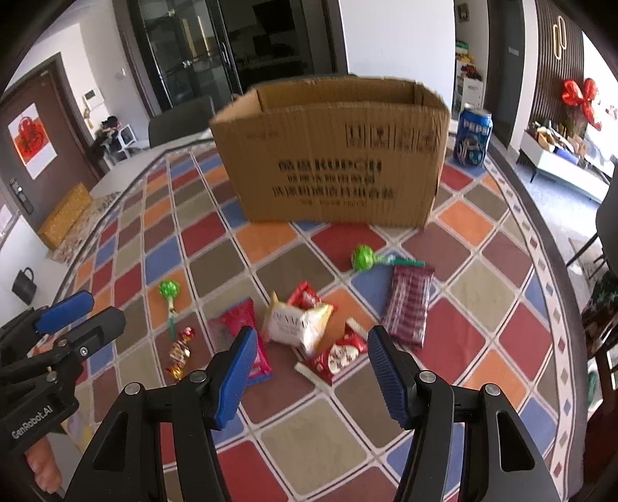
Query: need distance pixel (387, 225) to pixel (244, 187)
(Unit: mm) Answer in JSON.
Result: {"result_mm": 174}
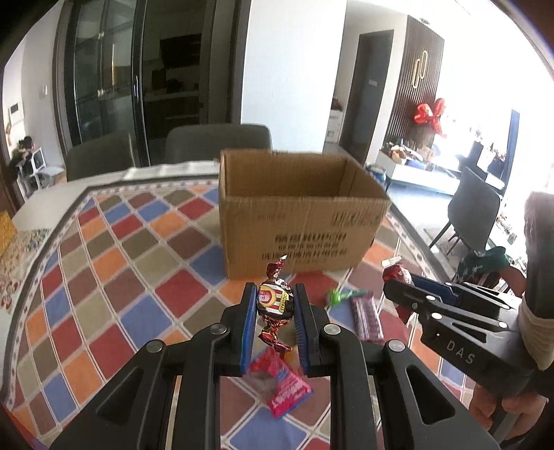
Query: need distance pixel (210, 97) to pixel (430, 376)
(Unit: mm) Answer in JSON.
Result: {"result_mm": 1685}
